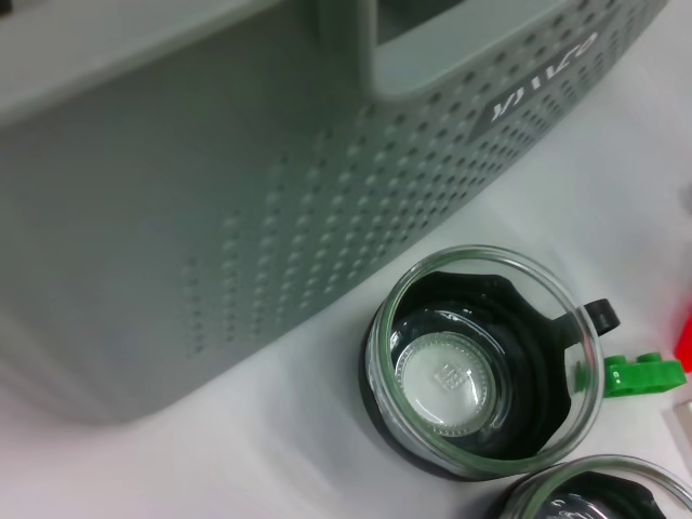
1. Which sits closer to the camera, the surface at [541, 420] or the surface at [95, 301], in this frame? Answer in a sentence.
The surface at [95, 301] is closer.
2. Calculate the distance from the surface at [367, 497] to the surface at [95, 301]. Tell me briefly.
Roughly 144 mm in a straight line.
3. How far into the scene is the surface at [218, 398], counting from the camera? Tell me briefly.
234 mm from the camera.
4. The surface at [423, 132] — depth? Answer in a sentence.
Its depth is about 153 mm.
5. Let me know the depth of the surface at [427, 389]. Answer in a sentence.
It's roughly 248 mm from the lens.
6. The surface at [526, 290] is how far from the camera? Answer in a sentence.
Its depth is about 234 mm.
7. Can you estimate how far the surface at [218, 398] is from the surface at [526, 290]? Tell me briefly.
Approximately 115 mm.
8. How long would a straight line from the surface at [541, 420] to the surface at [427, 389] be? Tell me briefly.
Approximately 41 mm.
